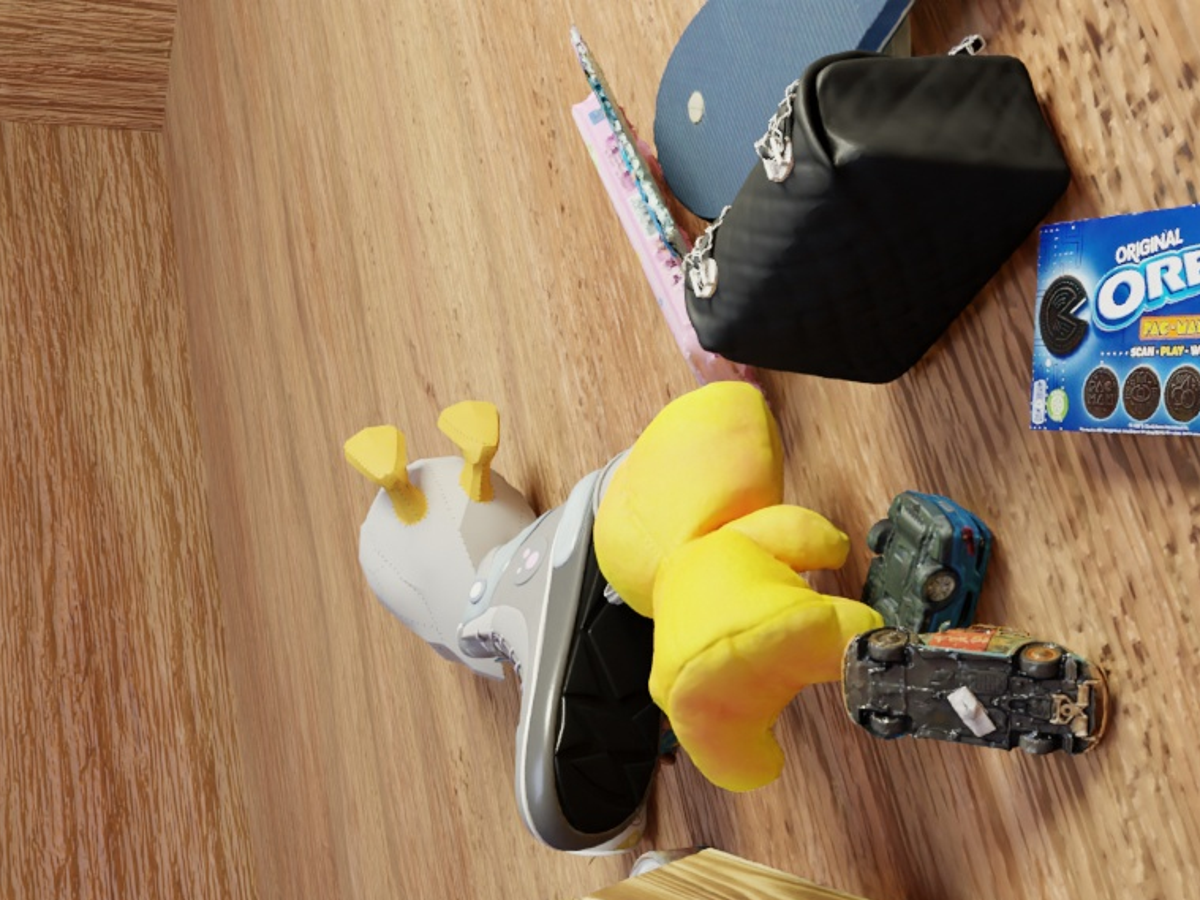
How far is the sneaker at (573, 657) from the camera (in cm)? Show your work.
Opposite edges: (539, 515), (609, 850)
True span across the line of sight ≈ 20.9 cm
Span in pixels = √((609 - 539)² + (850 - 515)²) = 342 px
Focal length ≈ 1450 px
Distance from the camera = focal length · true span / span in pixels = 1450 · 20.9 / 342 = 88.6 cm
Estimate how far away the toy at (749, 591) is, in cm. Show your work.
Opposite edges: (610, 473), (783, 767)
True span across the line of sight ≈ 16.4 cm
Span in pixels = √((783 - 610)² + (767 - 473)²) = 341 px
Distance from the camera = focal length · true span / span in pixels = 1450 · 16.4 / 341 = 69.7 cm
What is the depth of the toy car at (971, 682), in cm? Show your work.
Opposite edges: (842, 672), (1107, 700)
True span across the line of sight ≈ 11.4 cm
Span in pixels = √((1107 - 842)² + (700 - 672)²) = 266 px
Distance from the camera = focal length · true span / span in pixels = 1450 · 11.4 / 266 = 62.1 cm
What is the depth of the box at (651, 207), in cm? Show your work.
Opposite edges: (569, 28), (738, 381)
True span across the line of sight ≈ 21.9 cm
Span in pixels = √((738 - 569)² + (381 - 28)²) = 391 px
Distance from the camera = focal length · true span / span in pixels = 1450 · 21.9 / 391 = 81.2 cm
